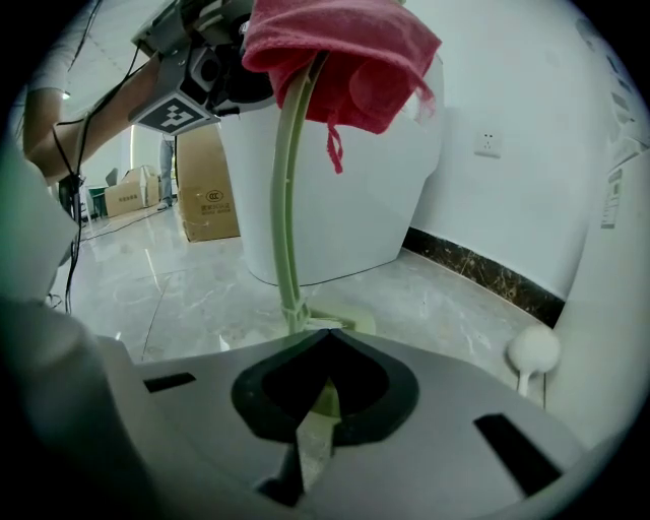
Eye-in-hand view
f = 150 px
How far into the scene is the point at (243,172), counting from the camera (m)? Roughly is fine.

Around 0.21 m.

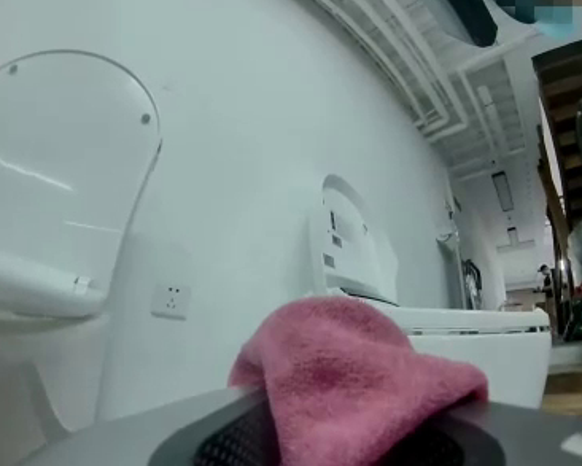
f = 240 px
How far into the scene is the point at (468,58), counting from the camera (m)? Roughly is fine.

Around 1.67 m.

